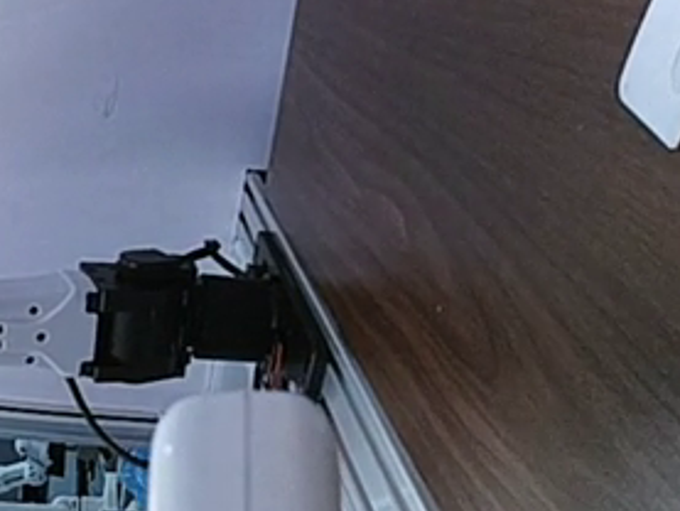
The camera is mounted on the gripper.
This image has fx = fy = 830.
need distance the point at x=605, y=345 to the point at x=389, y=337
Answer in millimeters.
184 millimeters.
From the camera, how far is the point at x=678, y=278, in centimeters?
23.0 centimeters.
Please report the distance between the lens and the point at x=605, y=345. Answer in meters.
0.261 meters.
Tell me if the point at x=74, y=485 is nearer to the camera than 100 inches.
Yep.
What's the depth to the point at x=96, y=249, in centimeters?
76.7 centimeters.
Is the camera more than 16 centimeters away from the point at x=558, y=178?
Yep.
